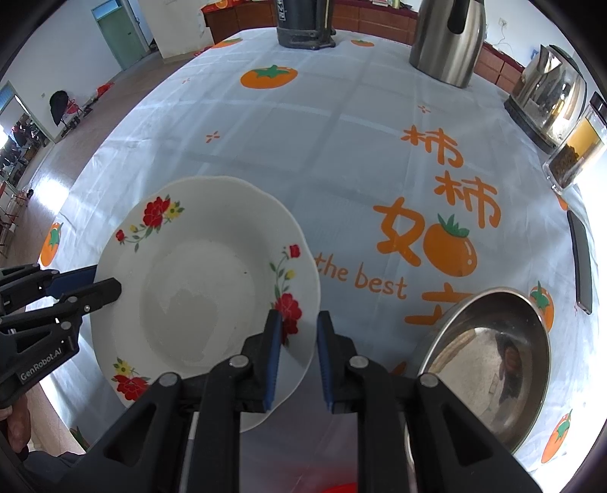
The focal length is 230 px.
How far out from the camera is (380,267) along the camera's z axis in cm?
16.9

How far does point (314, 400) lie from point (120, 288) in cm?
17.1

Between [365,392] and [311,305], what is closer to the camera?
[365,392]

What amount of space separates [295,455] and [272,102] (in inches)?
14.58

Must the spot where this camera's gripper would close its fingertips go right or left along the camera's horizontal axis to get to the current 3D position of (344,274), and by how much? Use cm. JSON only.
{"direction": "right", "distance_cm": 3.4}

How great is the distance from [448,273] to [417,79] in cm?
34.9

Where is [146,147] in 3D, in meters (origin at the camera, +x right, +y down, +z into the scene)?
(-0.212, -0.158, 0.248)

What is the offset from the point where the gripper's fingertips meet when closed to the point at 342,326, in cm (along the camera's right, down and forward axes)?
(3.1, 1.1, 2.8)

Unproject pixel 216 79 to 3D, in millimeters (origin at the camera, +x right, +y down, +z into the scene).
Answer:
(-139, -313, 296)

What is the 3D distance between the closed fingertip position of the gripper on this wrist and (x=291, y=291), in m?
0.019

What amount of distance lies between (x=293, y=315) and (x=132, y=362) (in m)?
0.128

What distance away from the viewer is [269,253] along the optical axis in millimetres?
143

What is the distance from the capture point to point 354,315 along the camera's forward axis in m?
0.159

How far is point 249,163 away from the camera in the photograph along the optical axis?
8.40 inches

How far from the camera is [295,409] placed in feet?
0.459

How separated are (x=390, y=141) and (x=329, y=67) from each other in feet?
0.678

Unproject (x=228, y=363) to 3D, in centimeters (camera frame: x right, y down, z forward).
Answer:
(-2.4, 3.7, 7.4)

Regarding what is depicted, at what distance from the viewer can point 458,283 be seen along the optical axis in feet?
0.520

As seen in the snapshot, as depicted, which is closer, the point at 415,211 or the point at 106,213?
the point at 415,211

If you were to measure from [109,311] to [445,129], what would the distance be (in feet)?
1.337

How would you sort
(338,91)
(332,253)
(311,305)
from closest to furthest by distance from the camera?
(311,305)
(332,253)
(338,91)

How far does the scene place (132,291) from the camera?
6.02 inches

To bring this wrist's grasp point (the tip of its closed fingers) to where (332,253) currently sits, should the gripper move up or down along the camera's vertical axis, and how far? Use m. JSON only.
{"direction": "up", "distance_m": 0.041}

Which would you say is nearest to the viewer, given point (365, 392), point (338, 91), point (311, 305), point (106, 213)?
point (365, 392)

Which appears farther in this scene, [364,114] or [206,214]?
[364,114]

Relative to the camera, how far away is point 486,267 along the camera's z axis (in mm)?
160

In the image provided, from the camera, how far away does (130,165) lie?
0.240 meters
